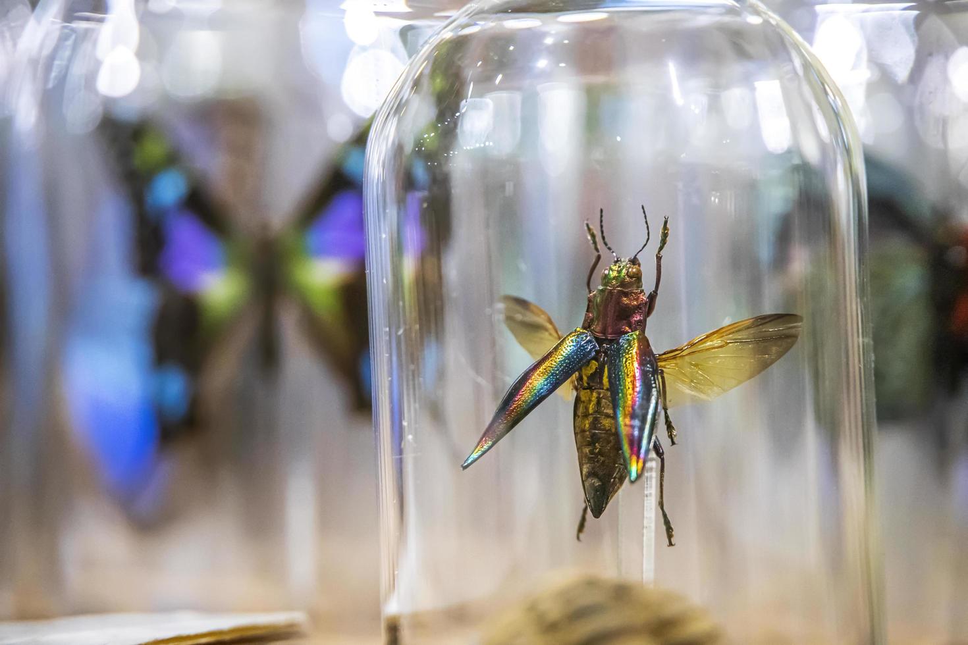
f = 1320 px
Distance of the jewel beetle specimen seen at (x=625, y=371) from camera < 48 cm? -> Yes
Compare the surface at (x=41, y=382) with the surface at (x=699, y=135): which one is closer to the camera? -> The surface at (x=699, y=135) is closest.
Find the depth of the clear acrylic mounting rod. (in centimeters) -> Its depth is about 22.3 cm.
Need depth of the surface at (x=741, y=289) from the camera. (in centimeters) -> The camera is 22.3 cm from the surface at (x=741, y=289).
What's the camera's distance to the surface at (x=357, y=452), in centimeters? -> 26.7 cm, roughly.
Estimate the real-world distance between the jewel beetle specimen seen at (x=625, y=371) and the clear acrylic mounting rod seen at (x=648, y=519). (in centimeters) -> About 3.9 cm, straight-line.
